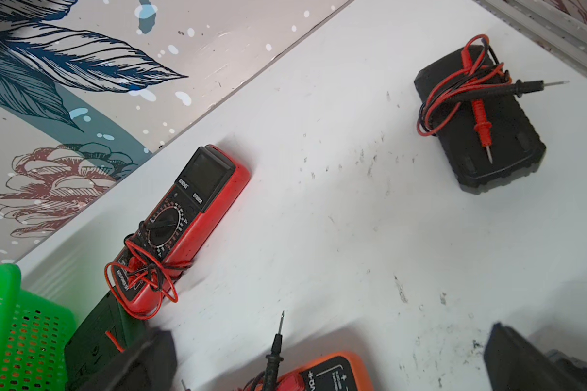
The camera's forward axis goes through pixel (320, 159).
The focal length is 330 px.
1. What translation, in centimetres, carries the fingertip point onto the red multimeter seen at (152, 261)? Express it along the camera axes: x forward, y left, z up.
(26.3, 19.2, -5.7)
